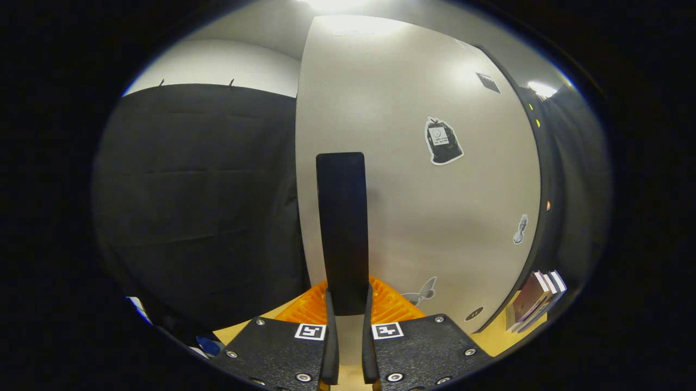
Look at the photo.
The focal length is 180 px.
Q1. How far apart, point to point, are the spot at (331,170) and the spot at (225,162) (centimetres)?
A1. 97.1

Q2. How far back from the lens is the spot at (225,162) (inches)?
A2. 30.2

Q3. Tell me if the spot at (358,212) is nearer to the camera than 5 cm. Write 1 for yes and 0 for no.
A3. 0

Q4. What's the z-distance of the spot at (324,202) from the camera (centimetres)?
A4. 11.2

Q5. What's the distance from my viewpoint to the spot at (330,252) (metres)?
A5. 0.117

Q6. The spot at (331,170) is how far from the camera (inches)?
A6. 4.3

